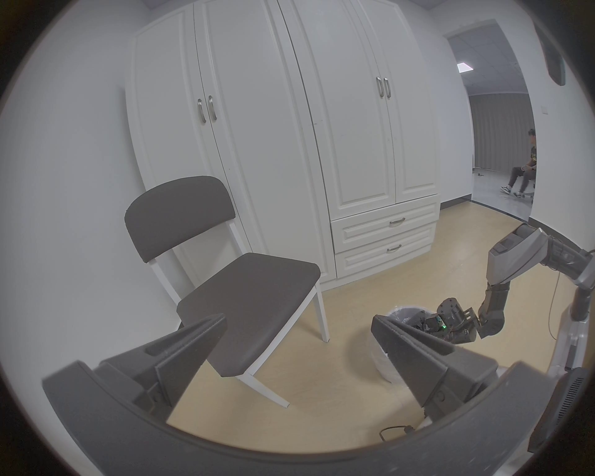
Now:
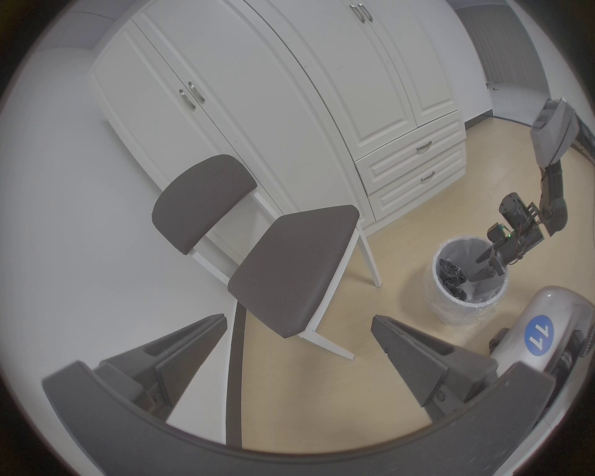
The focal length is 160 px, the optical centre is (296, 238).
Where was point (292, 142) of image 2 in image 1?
[280, 188]
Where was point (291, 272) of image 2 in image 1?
[243, 314]
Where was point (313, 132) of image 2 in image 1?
[302, 185]
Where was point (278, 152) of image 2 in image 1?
[264, 193]
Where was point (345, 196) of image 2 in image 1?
[314, 249]
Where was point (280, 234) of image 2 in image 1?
[243, 271]
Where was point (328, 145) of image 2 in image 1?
[311, 201]
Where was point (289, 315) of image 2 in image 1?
[232, 355]
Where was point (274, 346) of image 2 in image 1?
[210, 377]
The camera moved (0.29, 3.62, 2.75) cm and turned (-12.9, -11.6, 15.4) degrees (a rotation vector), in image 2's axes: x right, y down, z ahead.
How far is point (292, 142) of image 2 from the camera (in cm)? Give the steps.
In image 1: (280, 188)
Lens distortion: too large to triangulate
Estimated depth ≈ 58.5 cm
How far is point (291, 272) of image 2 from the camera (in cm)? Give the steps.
In image 1: (243, 314)
Lens distortion: too large to triangulate
Estimated depth ≈ 38.8 cm
